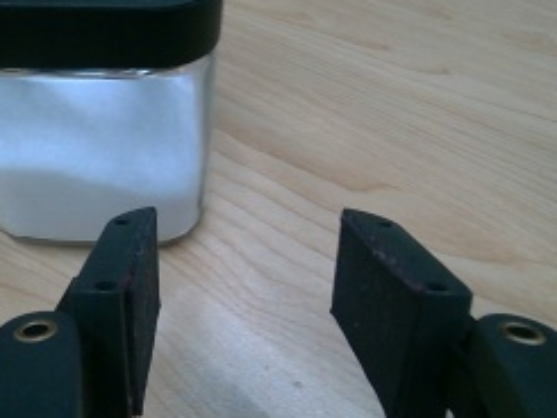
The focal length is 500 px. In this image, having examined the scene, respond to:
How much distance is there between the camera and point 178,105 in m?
0.125

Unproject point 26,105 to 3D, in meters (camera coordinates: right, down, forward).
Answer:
(-0.060, -0.025, 0.112)

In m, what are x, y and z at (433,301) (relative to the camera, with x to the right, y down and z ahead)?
(0.022, 0.014, 0.076)

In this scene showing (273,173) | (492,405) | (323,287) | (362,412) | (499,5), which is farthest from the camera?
(499,5)

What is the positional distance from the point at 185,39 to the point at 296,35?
173 mm

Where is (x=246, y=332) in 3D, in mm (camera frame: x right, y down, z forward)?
(-9, 36, 142)

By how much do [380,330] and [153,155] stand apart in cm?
8.0

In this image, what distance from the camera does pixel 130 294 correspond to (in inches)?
2.83

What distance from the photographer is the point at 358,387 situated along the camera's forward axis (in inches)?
5.35

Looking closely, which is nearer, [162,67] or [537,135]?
[162,67]

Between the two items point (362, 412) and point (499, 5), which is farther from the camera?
point (499, 5)

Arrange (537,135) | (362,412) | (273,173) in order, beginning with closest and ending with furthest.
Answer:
(362,412) < (273,173) < (537,135)

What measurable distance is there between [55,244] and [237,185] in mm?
68

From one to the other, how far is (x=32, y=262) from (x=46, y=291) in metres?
0.013

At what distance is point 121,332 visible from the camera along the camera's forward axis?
7.0 cm

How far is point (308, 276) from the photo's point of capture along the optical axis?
0.524 ft

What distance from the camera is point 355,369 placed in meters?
0.140

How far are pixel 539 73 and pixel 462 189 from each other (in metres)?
0.109

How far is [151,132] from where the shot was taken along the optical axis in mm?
130

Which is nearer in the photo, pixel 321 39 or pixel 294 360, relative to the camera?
pixel 294 360

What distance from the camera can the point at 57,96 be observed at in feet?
0.366

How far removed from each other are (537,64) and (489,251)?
14.4cm

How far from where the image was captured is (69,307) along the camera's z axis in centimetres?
7.0
